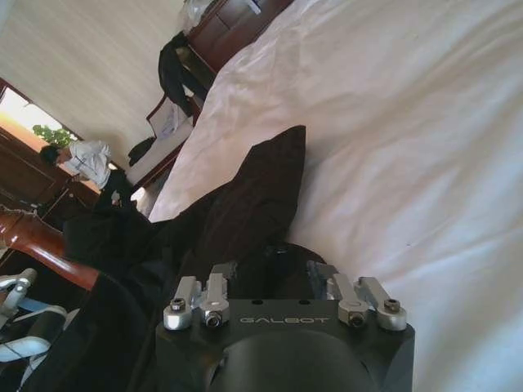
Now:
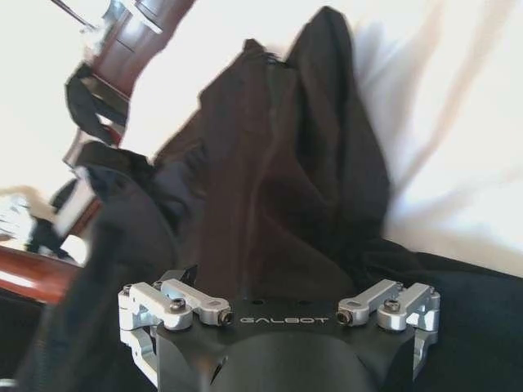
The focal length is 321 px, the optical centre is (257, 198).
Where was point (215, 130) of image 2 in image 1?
[240, 231]
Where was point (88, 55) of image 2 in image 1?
[187, 25]
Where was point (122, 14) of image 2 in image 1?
out of view
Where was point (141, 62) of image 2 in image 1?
[235, 40]
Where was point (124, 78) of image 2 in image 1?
[215, 53]
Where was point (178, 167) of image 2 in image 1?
[195, 255]
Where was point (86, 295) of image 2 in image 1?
[76, 365]
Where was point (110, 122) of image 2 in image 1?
[193, 95]
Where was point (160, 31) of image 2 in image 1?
[260, 12]
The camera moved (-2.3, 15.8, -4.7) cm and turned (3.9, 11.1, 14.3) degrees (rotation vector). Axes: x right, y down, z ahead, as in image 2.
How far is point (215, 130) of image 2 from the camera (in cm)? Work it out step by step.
Same point in image 1: (240, 231)
Lens distortion: small
Without the rotation = (240, 231) rotated by (-3.9, -11.1, -14.3) degrees = (188, 266)
Shift in y = 266 - 130 = 136 px
Pixels from centre = 266 - 198 = 68 px
Depth = (focal length * move down - pixels from centre * move ahead) / shift = (321 * 15.8 - 68 * (-4.7)) / 136 = (5071.8 - (-319.6)) / 136 = 5391.4 / 136 = 39.6 cm
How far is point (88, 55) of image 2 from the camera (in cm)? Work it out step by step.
Same point in image 1: (187, 25)
Lens distortion: small
Without the rotation = (187, 25) rotated by (-3.9, -11.1, -14.3) degrees = (81, 71)
Shift in y = 71 - 55 = 16 px
Pixels from centre = 71 - 198 = -127 px
Depth = (focal length * move down - pixels from centre * move ahead) / shift = (321 * 15.8 - (-127) * (-4.7)) / 16 = (5071.8 - 596.9) / 16 = 4474.9 / 16 = 279.7 cm
